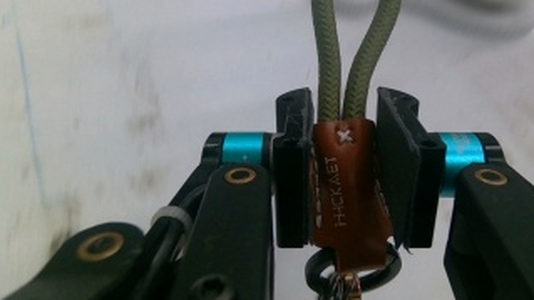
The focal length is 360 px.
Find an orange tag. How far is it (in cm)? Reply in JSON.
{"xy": [352, 222], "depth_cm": 9.5}
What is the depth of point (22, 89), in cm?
20.2
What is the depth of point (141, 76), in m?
0.225
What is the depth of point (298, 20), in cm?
29.5
